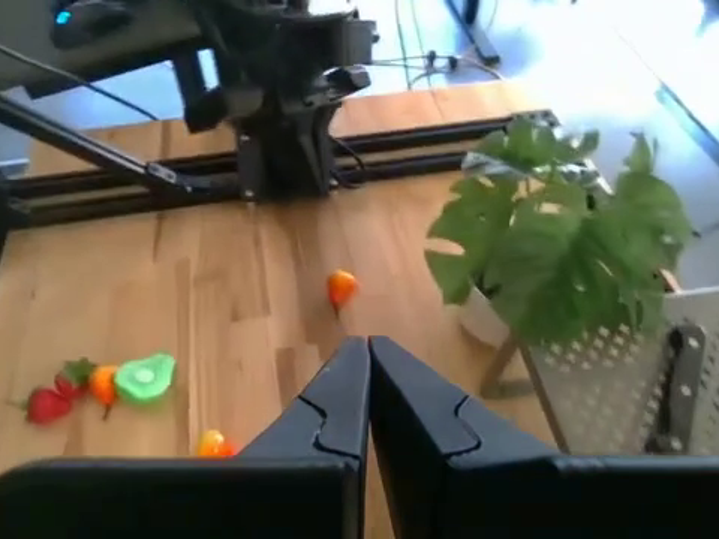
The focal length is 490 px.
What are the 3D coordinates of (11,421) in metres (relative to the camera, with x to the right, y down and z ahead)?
(-0.331, 0.145, 0.435)

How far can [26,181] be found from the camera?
0.592 m

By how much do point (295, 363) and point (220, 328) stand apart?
0.090 metres

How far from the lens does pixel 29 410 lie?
16.57 inches

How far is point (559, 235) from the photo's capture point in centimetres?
32.4

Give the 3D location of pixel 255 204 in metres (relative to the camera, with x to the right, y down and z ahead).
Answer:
(-0.133, -0.083, 0.609)

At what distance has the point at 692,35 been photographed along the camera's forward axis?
8.158ft

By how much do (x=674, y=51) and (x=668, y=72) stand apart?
0.636ft

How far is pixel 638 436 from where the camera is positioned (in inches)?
12.49

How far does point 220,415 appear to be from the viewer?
450 mm

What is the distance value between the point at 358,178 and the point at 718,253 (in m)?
1.579

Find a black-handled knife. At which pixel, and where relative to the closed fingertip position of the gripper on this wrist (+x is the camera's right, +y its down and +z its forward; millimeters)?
(677, 393), offset (202, 61, 215)

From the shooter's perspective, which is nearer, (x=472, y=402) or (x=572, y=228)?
(x=472, y=402)

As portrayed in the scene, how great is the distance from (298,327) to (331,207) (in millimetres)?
174

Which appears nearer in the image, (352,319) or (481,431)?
(481,431)

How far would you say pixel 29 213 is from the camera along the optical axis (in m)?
0.561

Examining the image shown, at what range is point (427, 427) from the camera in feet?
0.216

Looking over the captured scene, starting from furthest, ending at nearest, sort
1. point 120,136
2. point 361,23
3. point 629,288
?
point 120,136, point 361,23, point 629,288
